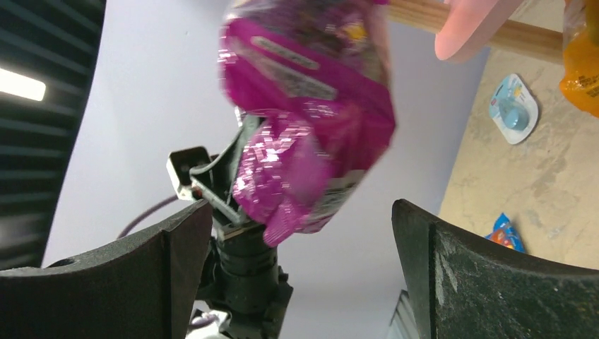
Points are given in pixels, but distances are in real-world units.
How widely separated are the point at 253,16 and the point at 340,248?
2.116 feet

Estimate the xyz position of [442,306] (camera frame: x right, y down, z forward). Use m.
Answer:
(0.043, 0.042, 0.096)

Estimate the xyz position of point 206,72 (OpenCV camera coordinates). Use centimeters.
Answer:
(-23.5, -24.4, 72.9)

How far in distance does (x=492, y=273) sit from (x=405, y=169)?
657mm

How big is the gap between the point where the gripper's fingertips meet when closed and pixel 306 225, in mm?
19

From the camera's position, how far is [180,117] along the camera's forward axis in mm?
742

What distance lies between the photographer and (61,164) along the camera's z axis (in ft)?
6.600

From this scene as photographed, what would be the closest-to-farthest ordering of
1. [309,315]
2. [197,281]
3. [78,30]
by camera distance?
[197,281] → [309,315] → [78,30]

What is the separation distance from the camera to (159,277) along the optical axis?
95 millimetres

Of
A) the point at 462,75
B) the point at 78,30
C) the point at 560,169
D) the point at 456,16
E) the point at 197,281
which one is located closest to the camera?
the point at 197,281

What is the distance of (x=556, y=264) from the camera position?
0.074m

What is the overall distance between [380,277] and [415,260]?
65.5 centimetres

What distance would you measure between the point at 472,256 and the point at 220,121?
71.4 cm

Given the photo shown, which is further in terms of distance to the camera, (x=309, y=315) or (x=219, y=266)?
(x=309, y=315)

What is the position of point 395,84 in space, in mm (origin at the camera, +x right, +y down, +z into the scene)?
(205, -204, 692)

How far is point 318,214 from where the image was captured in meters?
0.152

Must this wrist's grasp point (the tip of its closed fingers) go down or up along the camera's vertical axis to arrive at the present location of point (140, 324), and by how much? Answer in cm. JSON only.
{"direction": "down", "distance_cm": 2.6}

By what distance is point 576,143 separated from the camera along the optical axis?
13.85 inches

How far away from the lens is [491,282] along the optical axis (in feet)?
0.232

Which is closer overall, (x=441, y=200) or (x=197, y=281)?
(x=197, y=281)

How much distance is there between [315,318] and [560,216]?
563 millimetres

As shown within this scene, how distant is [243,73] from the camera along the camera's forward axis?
0.128 m

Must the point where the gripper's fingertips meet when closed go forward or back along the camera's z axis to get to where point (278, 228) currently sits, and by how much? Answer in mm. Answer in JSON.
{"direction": "forward", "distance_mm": 35}

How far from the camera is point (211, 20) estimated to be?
722 millimetres

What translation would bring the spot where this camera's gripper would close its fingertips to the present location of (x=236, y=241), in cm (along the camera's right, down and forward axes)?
(-5.7, 4.3, 11.5)

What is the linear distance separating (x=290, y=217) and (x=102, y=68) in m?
0.819

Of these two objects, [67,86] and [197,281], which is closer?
[197,281]
